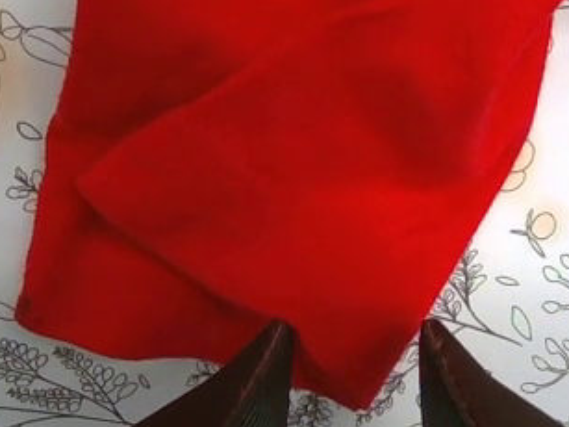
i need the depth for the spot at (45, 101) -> 141 millimetres
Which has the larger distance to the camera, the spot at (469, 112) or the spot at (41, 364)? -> The spot at (41, 364)
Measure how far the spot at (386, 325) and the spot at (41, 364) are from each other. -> 72 millimetres
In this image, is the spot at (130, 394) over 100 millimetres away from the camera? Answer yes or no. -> Yes
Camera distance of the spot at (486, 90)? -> 133 millimetres
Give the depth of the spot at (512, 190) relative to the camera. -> 166 millimetres
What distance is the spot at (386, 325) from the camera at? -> 151 millimetres
